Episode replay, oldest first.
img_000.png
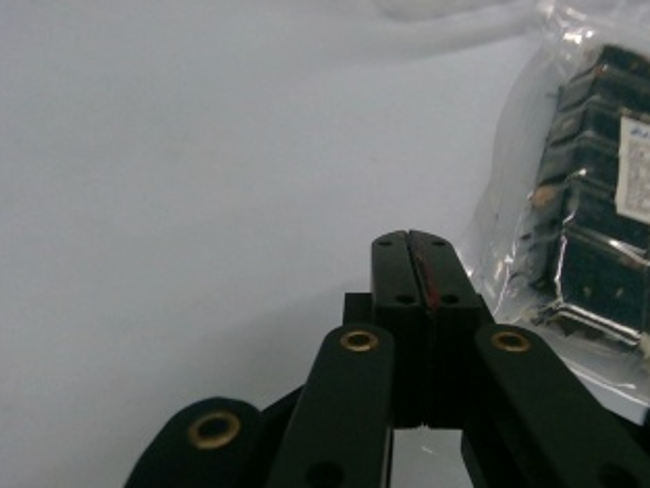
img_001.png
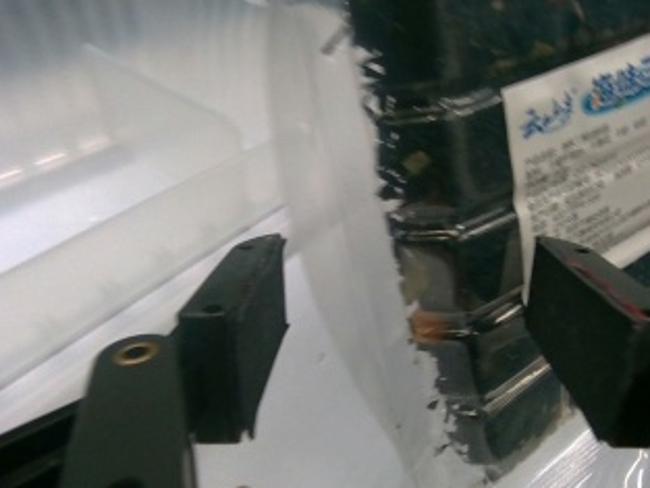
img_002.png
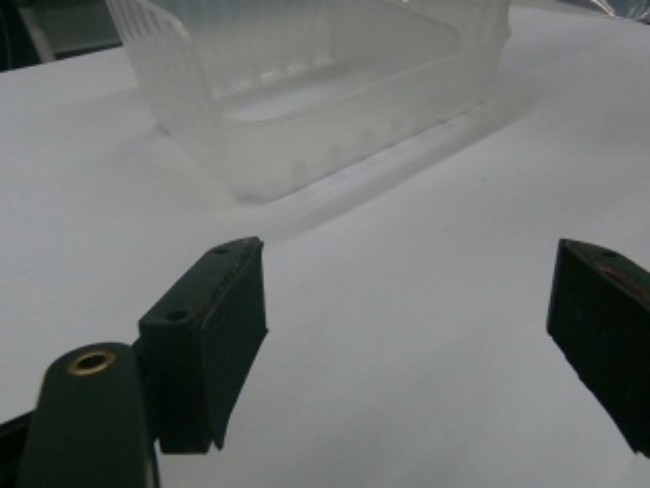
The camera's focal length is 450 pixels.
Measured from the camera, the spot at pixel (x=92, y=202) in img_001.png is 0.260 m away.
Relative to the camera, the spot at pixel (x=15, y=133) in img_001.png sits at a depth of 0.260 m.
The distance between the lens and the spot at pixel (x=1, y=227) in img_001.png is 0.243 m.
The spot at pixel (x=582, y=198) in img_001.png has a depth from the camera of 0.111 m.
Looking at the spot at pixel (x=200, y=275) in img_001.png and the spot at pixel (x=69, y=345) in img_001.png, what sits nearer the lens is the spot at pixel (x=69, y=345) in img_001.png.
